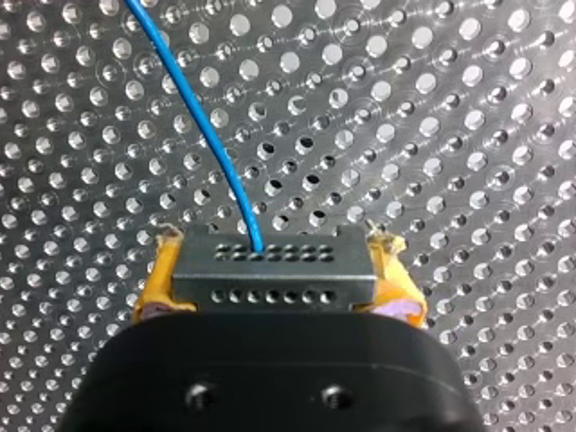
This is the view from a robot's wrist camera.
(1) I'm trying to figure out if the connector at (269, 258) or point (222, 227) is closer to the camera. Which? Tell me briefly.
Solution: The nearer one is the connector at (269, 258).
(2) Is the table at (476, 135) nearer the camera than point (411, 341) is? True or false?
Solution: False
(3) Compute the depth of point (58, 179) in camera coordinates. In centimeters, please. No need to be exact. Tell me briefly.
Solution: The depth is 30 cm.
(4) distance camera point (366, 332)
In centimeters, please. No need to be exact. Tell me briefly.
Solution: About 8 cm from the camera.
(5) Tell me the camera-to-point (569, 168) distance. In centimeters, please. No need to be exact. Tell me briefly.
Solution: Close to 26 cm.
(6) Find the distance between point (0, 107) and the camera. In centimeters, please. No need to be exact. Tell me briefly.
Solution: The camera is 29 cm from point (0, 107).
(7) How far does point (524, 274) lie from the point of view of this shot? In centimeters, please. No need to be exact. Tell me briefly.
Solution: Its depth is about 28 cm.
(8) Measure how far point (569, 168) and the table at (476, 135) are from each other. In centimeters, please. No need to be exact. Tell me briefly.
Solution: My estimate is 5 cm.
